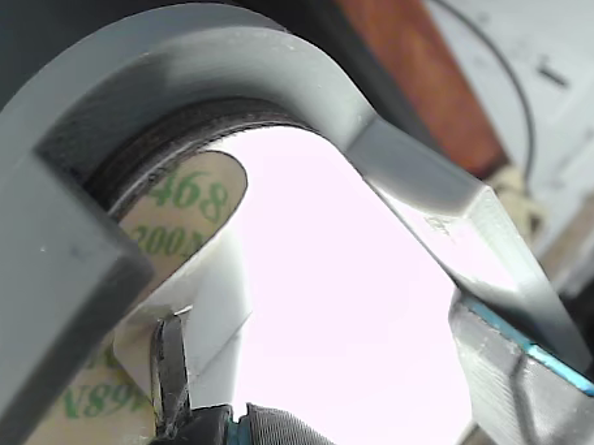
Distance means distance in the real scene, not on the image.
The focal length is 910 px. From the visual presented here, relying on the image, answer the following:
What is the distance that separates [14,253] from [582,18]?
1.997m

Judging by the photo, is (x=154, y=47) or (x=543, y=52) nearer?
(x=154, y=47)

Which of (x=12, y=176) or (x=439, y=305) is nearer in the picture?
(x=12, y=176)

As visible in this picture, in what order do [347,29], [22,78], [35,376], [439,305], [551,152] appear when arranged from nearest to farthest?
[35,376], [22,78], [439,305], [347,29], [551,152]

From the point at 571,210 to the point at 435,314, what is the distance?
65.38 inches

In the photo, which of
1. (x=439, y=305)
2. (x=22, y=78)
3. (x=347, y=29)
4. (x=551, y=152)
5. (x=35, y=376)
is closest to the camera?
(x=35, y=376)

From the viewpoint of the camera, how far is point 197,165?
10.3cm

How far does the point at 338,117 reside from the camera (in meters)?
0.125

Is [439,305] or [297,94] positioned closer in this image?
[297,94]

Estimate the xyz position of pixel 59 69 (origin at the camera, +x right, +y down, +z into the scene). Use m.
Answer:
(-0.028, -0.018, 0.100)

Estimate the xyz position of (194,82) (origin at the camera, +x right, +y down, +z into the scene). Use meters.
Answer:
(-0.012, -0.017, 0.106)

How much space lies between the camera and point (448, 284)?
16.0cm

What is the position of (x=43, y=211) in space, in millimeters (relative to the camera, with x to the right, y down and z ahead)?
(-26, -1, 88)

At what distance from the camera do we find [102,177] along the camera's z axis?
0.102 m

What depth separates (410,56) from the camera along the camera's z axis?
704mm

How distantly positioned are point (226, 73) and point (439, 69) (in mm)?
650

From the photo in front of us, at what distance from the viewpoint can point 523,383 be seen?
5.50 inches

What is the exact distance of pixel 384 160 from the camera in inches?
5.06

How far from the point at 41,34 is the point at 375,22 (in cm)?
57.0

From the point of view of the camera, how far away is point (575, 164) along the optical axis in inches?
69.92

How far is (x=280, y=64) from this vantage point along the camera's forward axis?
11.3 cm

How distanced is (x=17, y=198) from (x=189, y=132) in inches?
0.89
